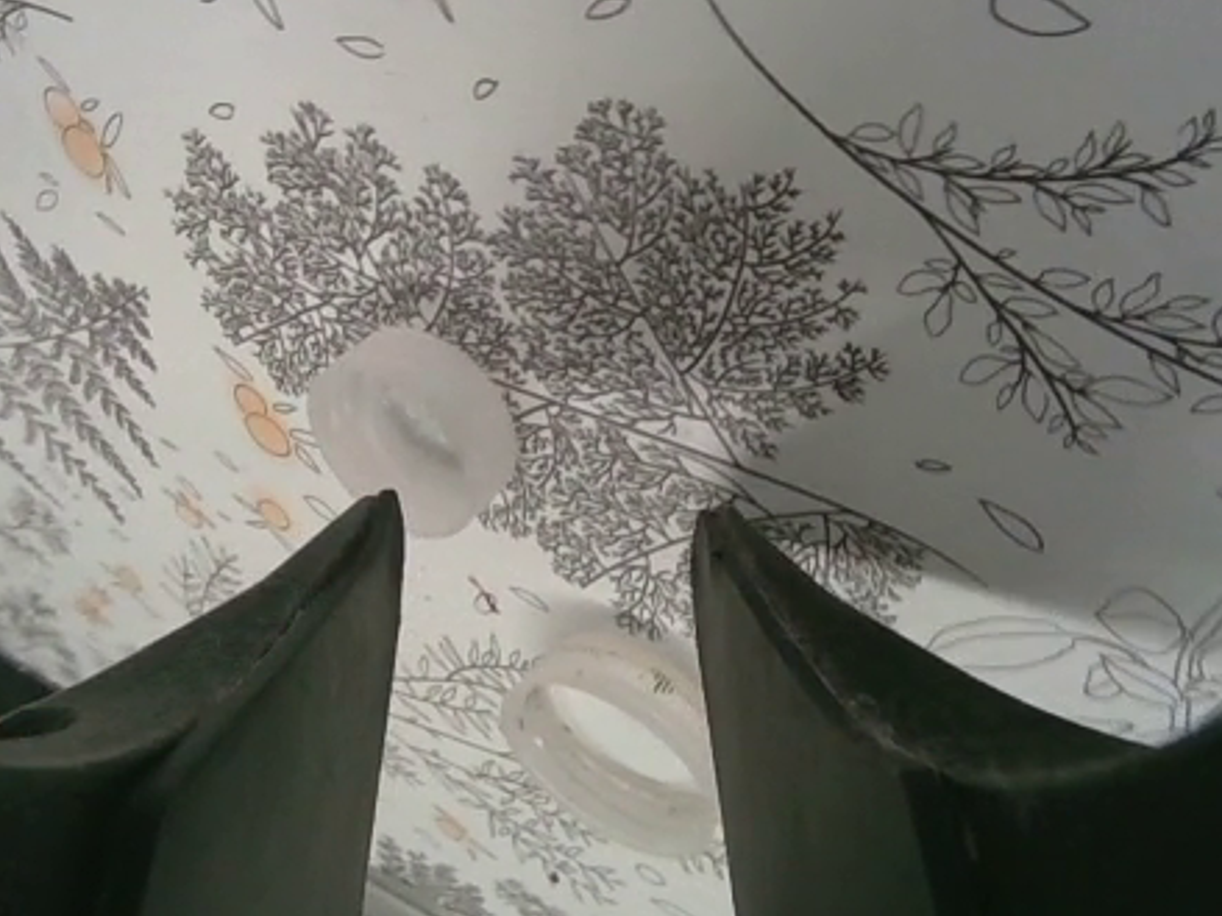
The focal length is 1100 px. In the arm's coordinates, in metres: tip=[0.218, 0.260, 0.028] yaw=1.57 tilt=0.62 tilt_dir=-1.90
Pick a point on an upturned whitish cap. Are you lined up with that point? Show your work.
Upturned whitish cap: at (613, 733)
Where the gripper would land if lowered vertically: (609, 462)
Gap right in the image ≈ 0.004 m
Gap up in the image ≈ -0.063 m
Image right, in the arm's axes = (cos(yaw), sin(yaw)) = (cos(1.57), sin(1.57)) = (0.001, 1.000)
Image up, in the arm's axes = (-sin(yaw), cos(yaw)) = (-1.000, 0.001)
Move = gap right · image right + gap up · image up = 0.004 · (0.001, 1.000) + (-0.063) · (-1.000, 0.001) = (0.063, 0.004) m
Goal = tip + move = (0.218, 0.260) + (0.063, 0.004) = (0.281, 0.264) m
Distance to move = √(0.063² + 0.004²) = 0.063 m
Lined up (within 0.02 m)? 0.063 ≥ 0.02, so no
